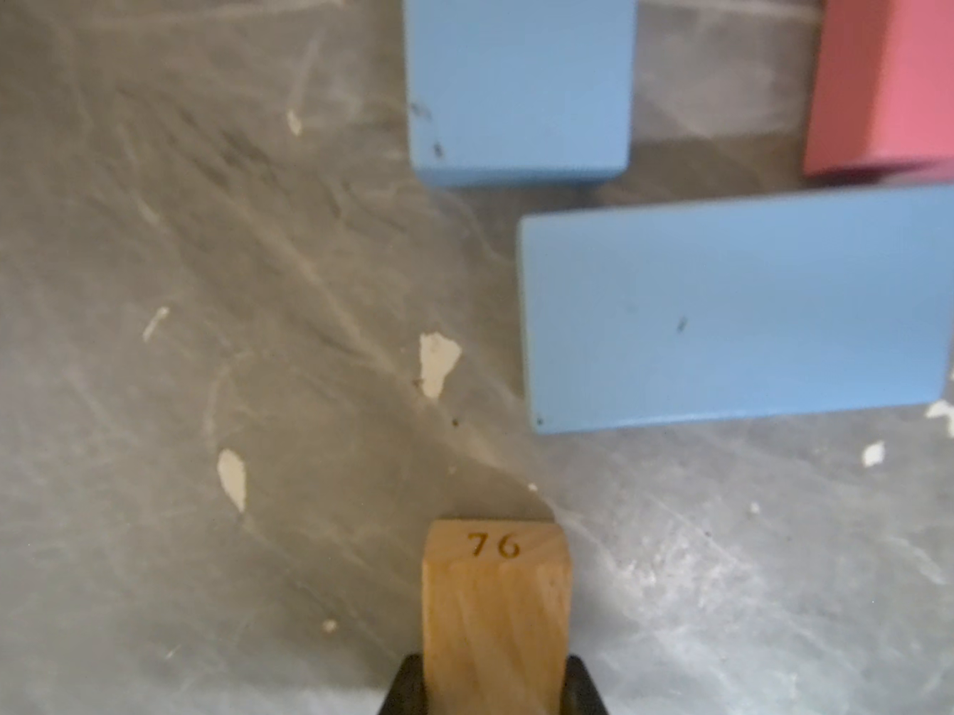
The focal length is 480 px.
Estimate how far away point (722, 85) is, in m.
0.07
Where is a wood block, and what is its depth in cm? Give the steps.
Position in the image: (496, 566)
Opposite edges: (425, 686), (561, 686)
Span in pixels = 561 - 425 = 136 px
Physical span ≈ 2.2 cm
Distance = focal length · physical span / span in pixels = 480 · 2.2 / 136 = 7.8 cm
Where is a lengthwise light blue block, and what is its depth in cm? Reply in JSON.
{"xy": [757, 306], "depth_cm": 6.7}
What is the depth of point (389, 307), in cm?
8.2
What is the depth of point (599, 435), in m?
0.09
